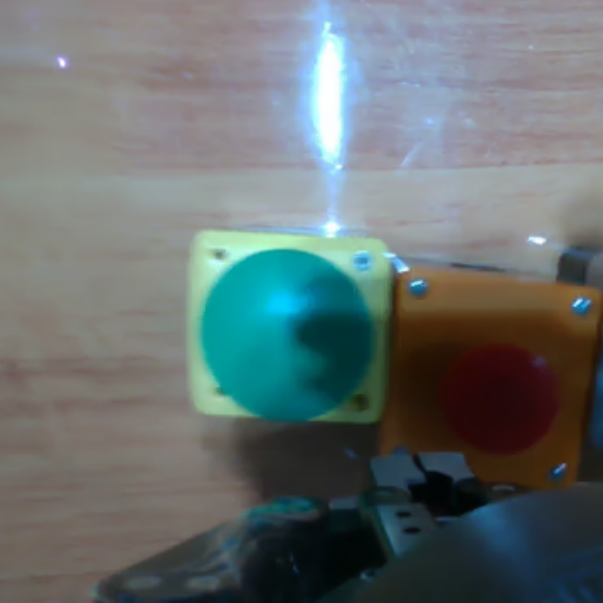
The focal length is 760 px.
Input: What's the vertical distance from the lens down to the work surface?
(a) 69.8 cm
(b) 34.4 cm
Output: b
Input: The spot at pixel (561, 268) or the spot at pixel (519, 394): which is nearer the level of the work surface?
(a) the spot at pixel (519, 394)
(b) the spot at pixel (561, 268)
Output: b
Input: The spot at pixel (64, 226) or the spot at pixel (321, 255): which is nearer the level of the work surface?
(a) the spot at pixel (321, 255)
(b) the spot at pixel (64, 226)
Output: b
